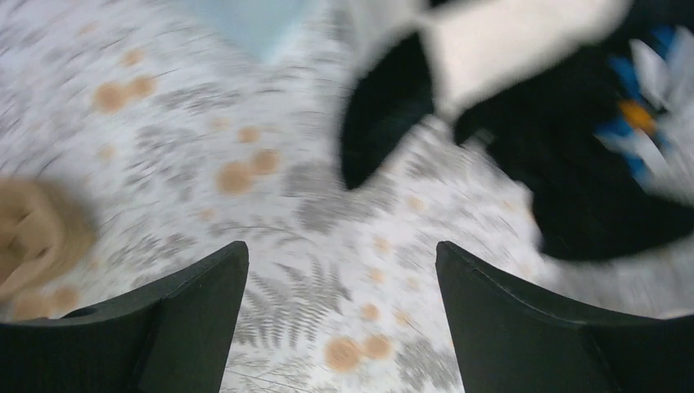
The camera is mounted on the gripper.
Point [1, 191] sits 0.34 meters from the camera.
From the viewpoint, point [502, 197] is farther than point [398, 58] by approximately 0.11 meters.
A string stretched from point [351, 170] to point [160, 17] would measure 0.31 meters.
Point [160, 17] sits 0.43 meters from the camera.
